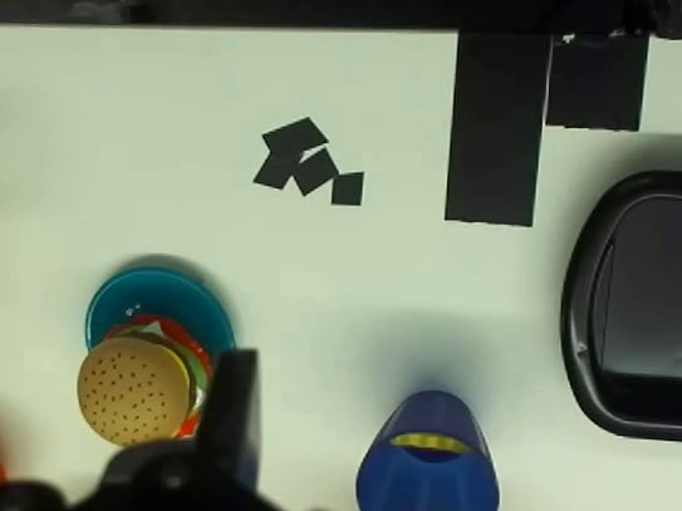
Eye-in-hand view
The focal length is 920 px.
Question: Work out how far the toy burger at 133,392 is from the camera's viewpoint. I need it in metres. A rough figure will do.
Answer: 0.54m

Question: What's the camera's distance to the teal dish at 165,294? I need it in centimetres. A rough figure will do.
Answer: 58cm

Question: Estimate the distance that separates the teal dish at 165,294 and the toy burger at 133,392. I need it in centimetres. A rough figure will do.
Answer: 7cm

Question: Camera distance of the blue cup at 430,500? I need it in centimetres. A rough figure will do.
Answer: 55cm

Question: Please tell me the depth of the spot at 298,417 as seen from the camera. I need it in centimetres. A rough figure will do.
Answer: 60cm

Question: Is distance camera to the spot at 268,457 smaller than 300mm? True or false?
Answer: false

